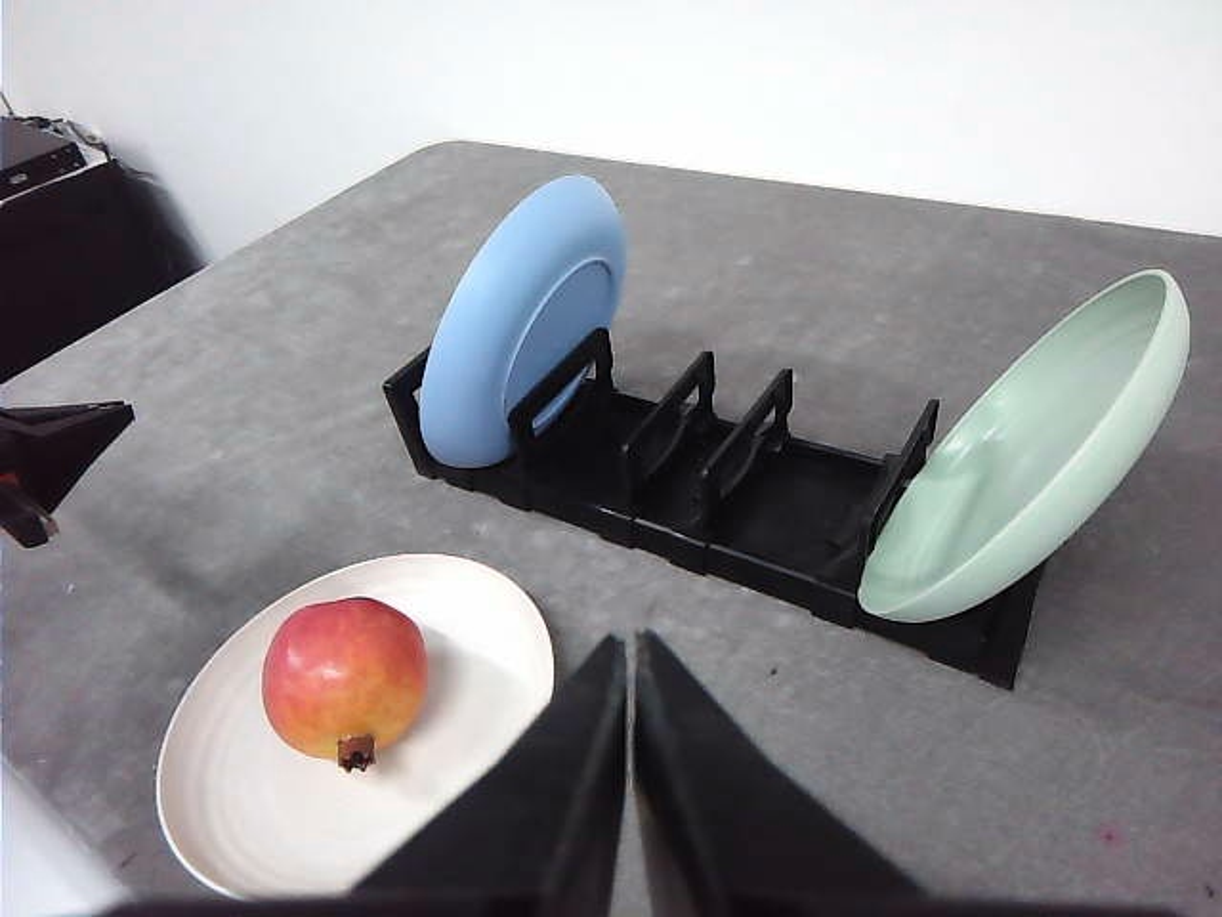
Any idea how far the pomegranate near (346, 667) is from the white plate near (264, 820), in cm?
8.6
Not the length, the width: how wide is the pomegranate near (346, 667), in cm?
7.8
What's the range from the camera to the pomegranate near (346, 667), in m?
0.413
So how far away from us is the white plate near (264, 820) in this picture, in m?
0.419
